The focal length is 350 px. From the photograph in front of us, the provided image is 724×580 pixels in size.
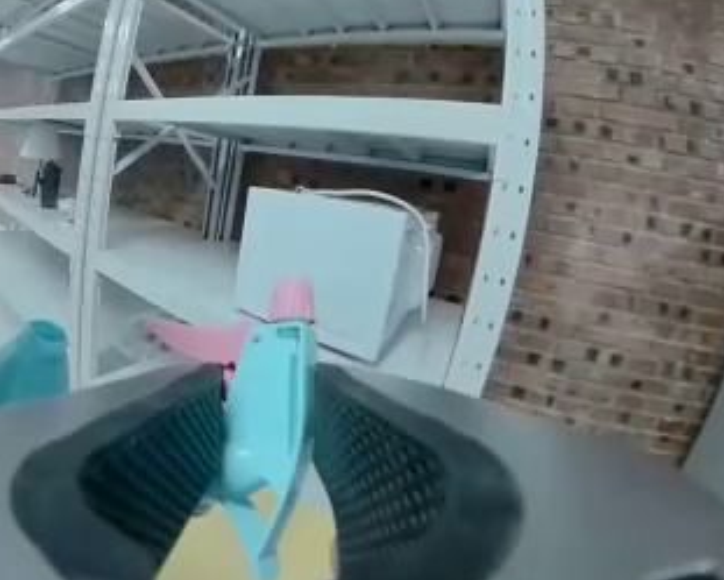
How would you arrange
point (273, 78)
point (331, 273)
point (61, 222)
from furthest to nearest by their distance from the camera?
1. point (273, 78)
2. point (61, 222)
3. point (331, 273)

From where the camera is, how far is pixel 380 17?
922mm

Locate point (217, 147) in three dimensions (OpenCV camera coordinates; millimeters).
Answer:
(-580, -574, 1269)

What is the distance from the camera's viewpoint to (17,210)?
3.267 ft

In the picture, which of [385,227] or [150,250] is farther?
[150,250]

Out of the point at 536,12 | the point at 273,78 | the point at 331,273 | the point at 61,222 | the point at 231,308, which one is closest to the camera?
the point at 536,12

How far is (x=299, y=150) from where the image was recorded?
119.8cm

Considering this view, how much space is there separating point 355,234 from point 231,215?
0.940 metres

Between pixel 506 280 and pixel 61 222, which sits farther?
pixel 61 222

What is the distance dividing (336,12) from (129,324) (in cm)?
144.0

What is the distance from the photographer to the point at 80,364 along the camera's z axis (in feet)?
3.006

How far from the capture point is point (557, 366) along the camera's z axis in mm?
1144

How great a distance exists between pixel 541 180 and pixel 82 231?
140.2 centimetres

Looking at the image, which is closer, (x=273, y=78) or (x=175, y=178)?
(x=273, y=78)

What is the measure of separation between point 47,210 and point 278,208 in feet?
4.104

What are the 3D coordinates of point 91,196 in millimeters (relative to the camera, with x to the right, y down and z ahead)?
(-756, -234, 775)

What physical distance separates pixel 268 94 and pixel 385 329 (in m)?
1.136

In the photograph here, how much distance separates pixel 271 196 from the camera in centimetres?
60.5

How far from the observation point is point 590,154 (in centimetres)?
99.3

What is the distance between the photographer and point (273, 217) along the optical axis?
0.611 metres

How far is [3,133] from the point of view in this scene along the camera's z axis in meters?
1.634

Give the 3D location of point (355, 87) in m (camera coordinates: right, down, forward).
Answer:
(0.004, -0.723, 1.146)

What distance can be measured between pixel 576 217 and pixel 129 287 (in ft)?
4.230
